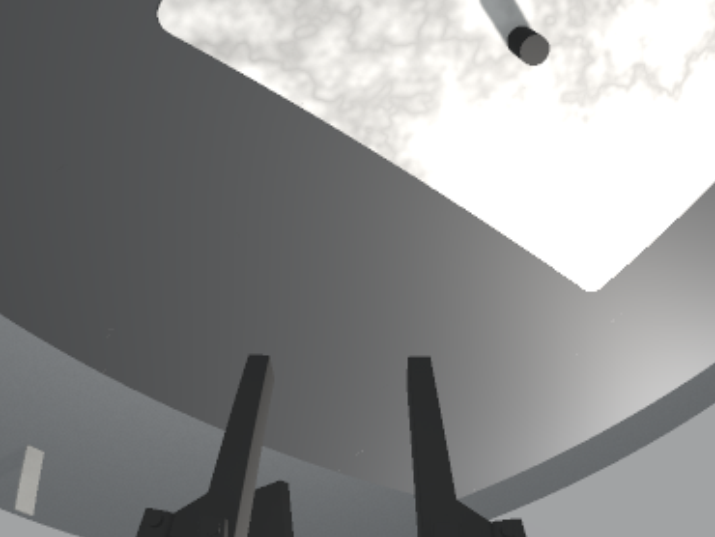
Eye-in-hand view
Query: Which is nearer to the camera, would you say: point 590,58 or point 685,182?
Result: Point 590,58.
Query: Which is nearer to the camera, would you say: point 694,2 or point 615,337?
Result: Point 694,2.
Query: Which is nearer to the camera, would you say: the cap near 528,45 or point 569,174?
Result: The cap near 528,45.
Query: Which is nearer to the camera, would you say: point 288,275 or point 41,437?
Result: Point 288,275.
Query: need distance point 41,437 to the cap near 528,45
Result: 2647mm.
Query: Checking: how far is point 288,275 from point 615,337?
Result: 329mm.
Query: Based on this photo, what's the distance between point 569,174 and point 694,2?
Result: 135mm.
